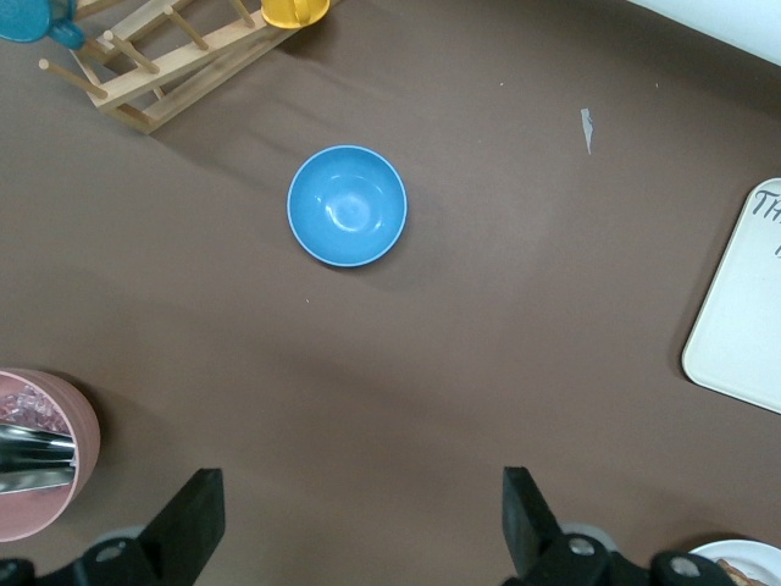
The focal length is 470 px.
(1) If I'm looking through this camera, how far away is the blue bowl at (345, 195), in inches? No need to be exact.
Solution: 22 in
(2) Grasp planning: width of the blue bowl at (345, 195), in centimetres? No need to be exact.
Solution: 13 cm
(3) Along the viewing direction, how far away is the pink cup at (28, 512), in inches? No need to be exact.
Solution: 22 in
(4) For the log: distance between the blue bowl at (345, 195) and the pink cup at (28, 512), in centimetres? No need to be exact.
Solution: 53 cm
